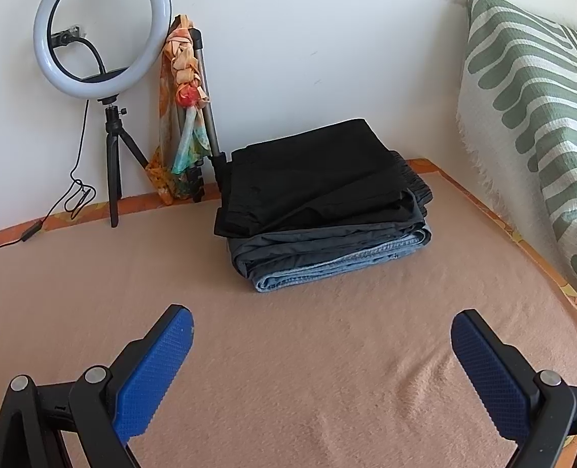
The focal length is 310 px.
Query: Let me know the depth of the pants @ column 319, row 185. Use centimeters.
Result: 39.4cm
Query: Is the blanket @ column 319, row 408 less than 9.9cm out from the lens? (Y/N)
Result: N
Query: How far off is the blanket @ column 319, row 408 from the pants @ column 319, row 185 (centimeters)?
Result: 26.3cm
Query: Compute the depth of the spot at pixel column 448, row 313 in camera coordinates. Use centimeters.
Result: 30.8cm
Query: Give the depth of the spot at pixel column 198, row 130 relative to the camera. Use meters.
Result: 0.468m
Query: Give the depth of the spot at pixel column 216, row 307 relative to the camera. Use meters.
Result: 0.348m
